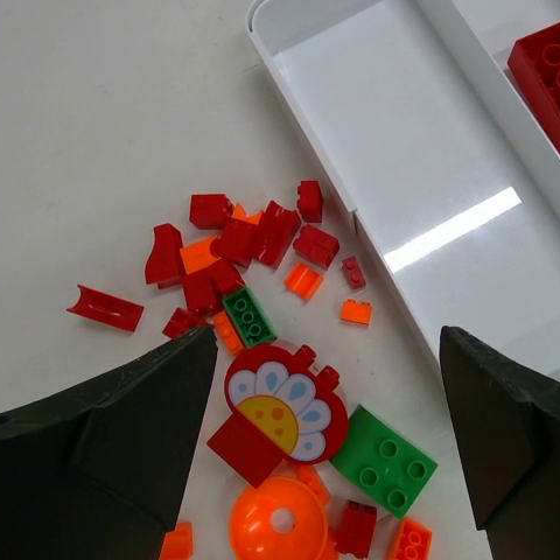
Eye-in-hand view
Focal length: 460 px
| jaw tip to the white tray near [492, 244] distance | 13.9 cm |
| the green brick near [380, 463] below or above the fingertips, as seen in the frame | below |
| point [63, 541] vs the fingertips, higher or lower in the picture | lower |
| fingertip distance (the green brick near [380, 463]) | 9.9 cm |
